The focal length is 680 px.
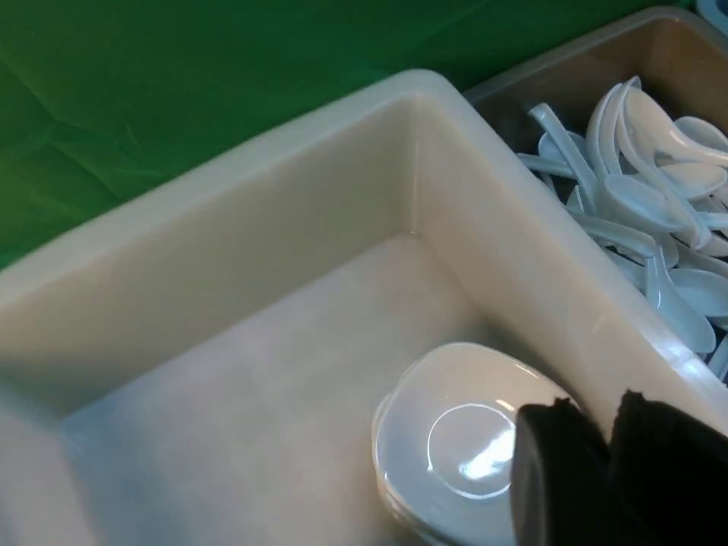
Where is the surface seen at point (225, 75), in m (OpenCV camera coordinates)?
(-0.083, -0.118, 0.408)

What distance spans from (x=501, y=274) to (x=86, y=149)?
0.282 metres

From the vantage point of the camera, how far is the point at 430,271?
562 millimetres

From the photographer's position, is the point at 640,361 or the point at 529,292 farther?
the point at 529,292

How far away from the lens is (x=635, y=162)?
21.43 inches

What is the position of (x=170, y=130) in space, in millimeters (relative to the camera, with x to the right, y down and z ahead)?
(-119, -88, 419)

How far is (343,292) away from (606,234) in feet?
0.676

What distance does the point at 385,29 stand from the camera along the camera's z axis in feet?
1.457

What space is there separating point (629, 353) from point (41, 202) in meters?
0.357

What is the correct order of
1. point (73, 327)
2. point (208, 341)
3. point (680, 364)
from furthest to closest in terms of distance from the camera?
point (208, 341) > point (73, 327) > point (680, 364)

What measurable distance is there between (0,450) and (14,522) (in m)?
0.057

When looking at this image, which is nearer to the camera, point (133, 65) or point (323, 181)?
point (133, 65)

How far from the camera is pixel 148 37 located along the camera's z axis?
14.34 inches

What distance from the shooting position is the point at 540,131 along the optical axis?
577 millimetres

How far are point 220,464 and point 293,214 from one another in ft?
0.636

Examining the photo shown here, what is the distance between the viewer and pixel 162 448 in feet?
1.688

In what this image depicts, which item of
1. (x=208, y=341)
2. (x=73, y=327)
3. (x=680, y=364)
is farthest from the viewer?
(x=208, y=341)

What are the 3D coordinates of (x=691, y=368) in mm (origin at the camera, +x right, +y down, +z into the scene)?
(171, 50, 369)

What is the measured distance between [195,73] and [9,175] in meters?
0.121

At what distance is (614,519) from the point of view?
0.277 feet

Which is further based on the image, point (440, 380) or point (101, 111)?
point (440, 380)

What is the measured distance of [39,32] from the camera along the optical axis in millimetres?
333

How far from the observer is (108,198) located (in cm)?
43.5
